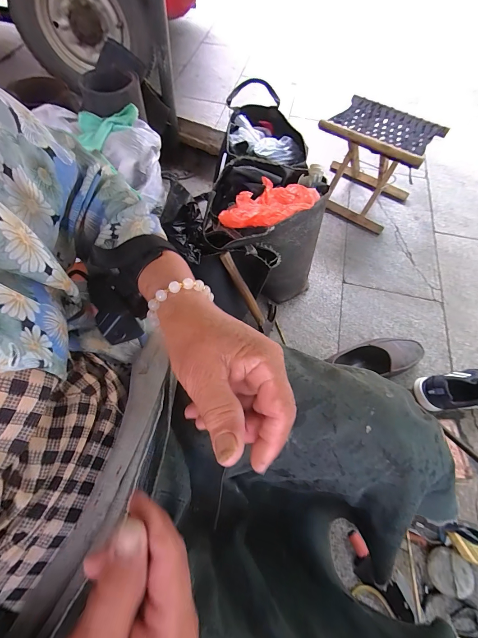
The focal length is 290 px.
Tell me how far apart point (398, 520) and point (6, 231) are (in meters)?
0.397

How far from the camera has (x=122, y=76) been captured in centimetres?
75.6

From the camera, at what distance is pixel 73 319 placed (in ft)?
0.818

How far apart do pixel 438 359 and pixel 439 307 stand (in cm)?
16.9

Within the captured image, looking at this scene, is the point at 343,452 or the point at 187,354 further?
the point at 343,452

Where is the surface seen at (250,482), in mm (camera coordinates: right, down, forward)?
(13, 190, 340)

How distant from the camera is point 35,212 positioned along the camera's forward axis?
8.95 inches

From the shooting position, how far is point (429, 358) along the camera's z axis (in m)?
0.777

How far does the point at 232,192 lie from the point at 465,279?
755mm

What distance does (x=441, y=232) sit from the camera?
100.5 centimetres

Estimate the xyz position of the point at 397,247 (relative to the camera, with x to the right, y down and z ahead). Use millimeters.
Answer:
(525, -237, 967)

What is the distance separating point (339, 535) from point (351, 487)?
0.424m

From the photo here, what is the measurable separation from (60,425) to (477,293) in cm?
108.6

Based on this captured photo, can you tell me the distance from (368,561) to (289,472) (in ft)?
1.468

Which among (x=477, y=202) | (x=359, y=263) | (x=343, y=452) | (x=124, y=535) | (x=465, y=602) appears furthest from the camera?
(x=477, y=202)

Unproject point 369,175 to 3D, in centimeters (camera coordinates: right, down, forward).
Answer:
(51.6, -56.7, 115.2)

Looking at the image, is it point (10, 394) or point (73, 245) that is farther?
point (73, 245)

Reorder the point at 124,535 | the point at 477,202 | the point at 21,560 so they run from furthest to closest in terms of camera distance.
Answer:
the point at 477,202 > the point at 21,560 > the point at 124,535

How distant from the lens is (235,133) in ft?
3.143

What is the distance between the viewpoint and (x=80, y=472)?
0.682 ft

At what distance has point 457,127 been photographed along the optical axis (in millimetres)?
1264

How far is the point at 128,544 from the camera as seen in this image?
6.29 inches

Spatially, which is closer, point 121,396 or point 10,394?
point 10,394
